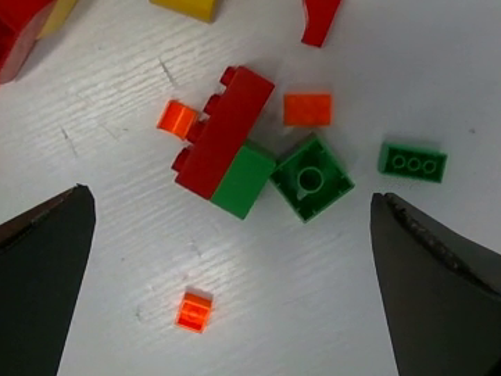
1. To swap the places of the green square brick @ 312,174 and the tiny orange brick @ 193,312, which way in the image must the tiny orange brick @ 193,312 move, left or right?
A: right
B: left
A
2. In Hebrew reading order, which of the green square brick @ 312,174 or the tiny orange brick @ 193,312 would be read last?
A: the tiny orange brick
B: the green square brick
A
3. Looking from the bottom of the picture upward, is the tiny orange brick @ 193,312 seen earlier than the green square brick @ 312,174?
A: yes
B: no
A
